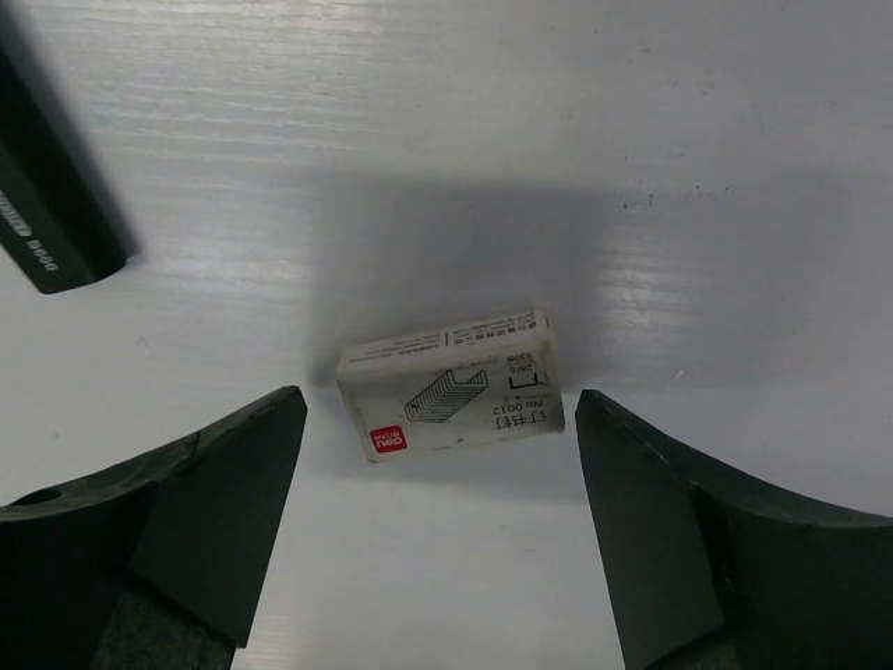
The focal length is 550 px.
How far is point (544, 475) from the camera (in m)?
0.17
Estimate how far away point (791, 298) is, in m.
0.14
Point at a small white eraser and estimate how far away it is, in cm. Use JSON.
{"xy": [472, 384], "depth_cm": 13.5}
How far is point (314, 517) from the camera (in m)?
0.18
